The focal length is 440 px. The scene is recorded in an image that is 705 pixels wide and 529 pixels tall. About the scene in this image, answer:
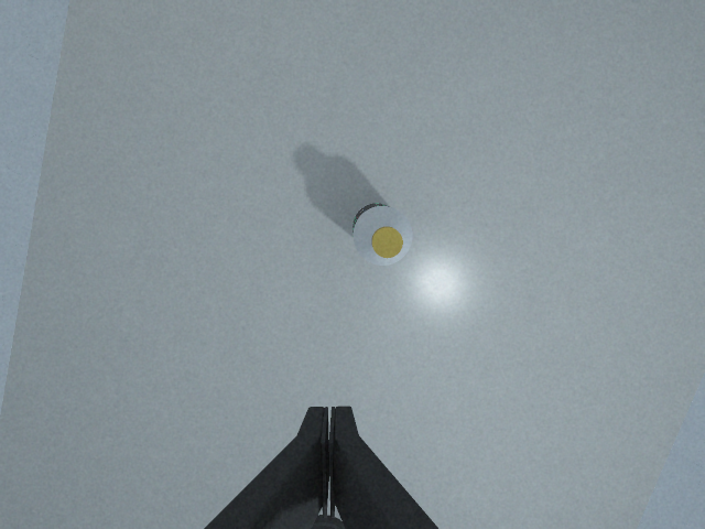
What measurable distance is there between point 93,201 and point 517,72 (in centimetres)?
61.6

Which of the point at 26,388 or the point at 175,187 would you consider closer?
the point at 175,187

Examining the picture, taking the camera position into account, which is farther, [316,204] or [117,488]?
[117,488]

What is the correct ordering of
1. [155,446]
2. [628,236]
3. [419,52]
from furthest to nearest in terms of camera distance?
[155,446] > [628,236] > [419,52]

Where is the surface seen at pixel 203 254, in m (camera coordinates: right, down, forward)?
(-0.216, -0.015, 0.641)

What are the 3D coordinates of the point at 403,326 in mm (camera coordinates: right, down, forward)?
(76, 93, 659)

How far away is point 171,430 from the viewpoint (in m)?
0.685

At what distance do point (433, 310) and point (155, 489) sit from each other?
0.521m

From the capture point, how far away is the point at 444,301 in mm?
653

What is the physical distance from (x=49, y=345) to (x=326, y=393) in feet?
1.381

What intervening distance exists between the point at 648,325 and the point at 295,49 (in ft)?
2.116

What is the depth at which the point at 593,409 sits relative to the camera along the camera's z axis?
2.238 feet

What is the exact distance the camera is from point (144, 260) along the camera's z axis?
2.106ft

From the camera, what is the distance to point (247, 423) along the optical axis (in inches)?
26.92

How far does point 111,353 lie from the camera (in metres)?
0.665

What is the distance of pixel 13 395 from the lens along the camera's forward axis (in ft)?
2.214

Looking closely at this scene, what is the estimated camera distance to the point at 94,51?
0.595 meters
